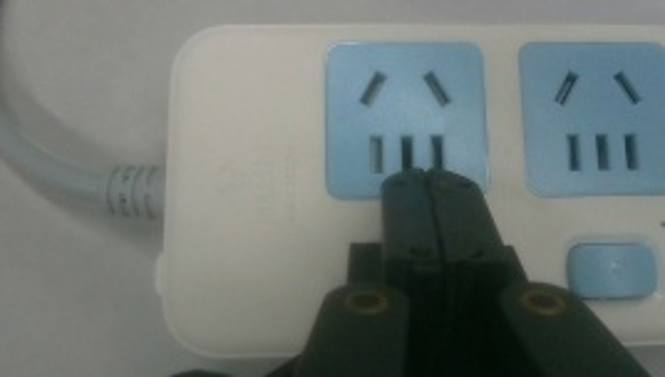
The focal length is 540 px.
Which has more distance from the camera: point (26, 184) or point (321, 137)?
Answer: Point (26, 184) is further away.
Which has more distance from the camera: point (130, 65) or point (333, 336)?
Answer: Point (130, 65) is further away.
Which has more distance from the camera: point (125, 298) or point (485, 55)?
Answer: Point (125, 298) is further away.
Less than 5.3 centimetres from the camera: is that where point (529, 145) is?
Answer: no
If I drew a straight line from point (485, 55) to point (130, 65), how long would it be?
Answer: About 9.1 centimetres.
